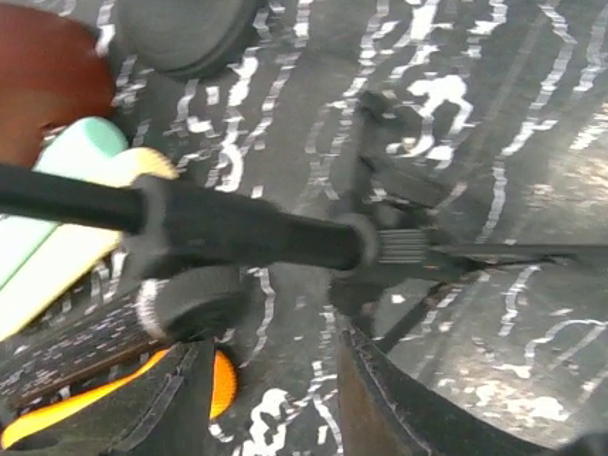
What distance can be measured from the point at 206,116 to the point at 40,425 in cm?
25.0

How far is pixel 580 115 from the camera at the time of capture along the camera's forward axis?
0.791 feet

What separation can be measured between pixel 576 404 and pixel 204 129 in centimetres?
24.9

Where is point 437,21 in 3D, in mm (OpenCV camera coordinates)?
(63, -97, 273)

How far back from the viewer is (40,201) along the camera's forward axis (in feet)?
0.392

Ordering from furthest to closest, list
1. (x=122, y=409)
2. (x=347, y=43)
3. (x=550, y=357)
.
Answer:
(x=347, y=43), (x=550, y=357), (x=122, y=409)

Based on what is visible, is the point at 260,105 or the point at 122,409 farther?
the point at 260,105

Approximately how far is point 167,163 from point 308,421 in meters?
0.176

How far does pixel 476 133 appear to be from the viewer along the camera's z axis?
0.861ft

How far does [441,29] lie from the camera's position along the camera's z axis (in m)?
0.271

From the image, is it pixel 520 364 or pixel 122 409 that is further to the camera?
pixel 520 364

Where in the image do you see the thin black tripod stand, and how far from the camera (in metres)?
[250, 224], 0.154 metres

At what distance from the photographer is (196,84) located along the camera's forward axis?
34.9 cm

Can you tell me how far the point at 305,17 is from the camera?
0.309 meters

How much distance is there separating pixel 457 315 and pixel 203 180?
172 millimetres

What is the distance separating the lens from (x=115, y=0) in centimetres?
38.6

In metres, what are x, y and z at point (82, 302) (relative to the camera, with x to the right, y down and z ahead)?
(-0.166, 0.056, 0.406)

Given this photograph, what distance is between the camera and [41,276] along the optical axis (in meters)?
0.382
